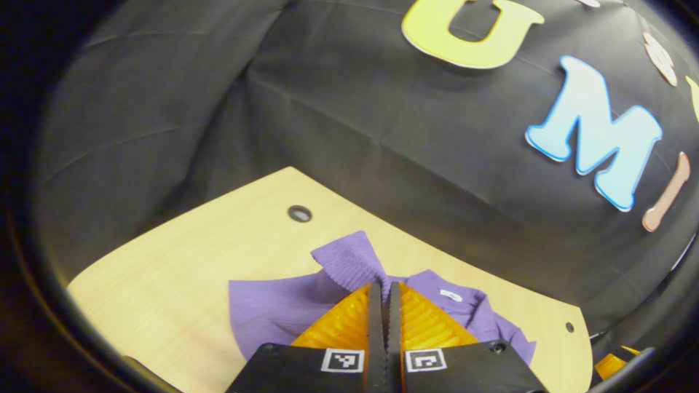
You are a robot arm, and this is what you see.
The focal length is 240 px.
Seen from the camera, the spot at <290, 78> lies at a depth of 655 millimetres.
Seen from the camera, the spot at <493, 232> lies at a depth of 503 millimetres.
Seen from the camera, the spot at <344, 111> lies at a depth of 601 millimetres.
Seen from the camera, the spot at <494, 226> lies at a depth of 496 millimetres.
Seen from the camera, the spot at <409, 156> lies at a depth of 550 millimetres.
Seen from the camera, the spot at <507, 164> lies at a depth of 437 millimetres.
